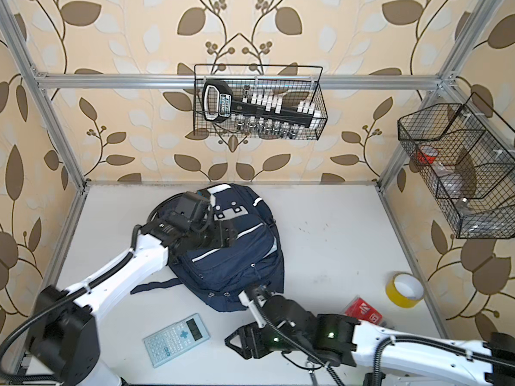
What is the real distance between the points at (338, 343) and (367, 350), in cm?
4.5
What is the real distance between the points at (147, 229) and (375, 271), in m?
0.752
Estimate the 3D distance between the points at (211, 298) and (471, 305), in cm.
69.8
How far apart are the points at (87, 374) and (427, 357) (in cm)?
50.7
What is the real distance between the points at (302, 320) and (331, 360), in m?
0.078
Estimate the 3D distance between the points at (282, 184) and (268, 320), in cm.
76.6
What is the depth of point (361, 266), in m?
0.997
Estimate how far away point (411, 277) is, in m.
0.919
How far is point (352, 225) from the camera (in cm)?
110.5
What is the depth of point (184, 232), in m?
0.641
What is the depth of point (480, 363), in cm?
43.4
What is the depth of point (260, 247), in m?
0.882
